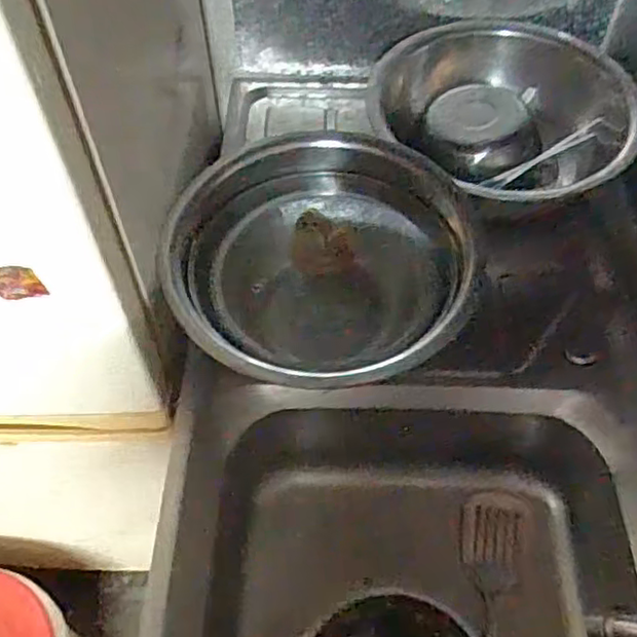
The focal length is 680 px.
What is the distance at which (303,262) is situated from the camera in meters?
0.80

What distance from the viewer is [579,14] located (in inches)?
37.97

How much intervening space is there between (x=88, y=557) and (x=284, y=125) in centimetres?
93.1

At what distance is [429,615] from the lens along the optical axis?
1.681 ft

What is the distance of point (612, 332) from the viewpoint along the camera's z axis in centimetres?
75.7

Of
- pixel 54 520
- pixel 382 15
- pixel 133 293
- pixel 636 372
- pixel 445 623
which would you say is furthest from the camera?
pixel 54 520

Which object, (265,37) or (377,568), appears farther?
(265,37)

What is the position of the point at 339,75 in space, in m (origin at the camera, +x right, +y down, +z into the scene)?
(0.033, -0.375, 1.048)

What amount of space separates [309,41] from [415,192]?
366 mm

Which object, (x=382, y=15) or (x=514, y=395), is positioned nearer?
(x=514, y=395)

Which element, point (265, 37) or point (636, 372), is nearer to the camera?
point (636, 372)

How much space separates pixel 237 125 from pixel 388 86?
29.3cm

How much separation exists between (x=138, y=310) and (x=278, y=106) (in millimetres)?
493

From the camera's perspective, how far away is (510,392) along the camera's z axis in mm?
806

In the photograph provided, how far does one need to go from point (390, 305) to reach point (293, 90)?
0.44 m

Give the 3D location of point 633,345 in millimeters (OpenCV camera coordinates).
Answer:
(345, 30, 743)

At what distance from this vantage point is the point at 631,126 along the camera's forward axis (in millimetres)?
850

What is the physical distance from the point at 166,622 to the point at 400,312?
403mm

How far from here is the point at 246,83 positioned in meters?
1.06

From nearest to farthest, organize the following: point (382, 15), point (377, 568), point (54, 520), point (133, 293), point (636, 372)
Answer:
point (133, 293) → point (636, 372) → point (377, 568) → point (382, 15) → point (54, 520)

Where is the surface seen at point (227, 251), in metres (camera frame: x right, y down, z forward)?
(-0.104, -0.077, 0.772)

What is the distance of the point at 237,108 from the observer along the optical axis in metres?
1.06

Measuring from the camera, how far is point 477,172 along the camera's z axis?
89.1cm
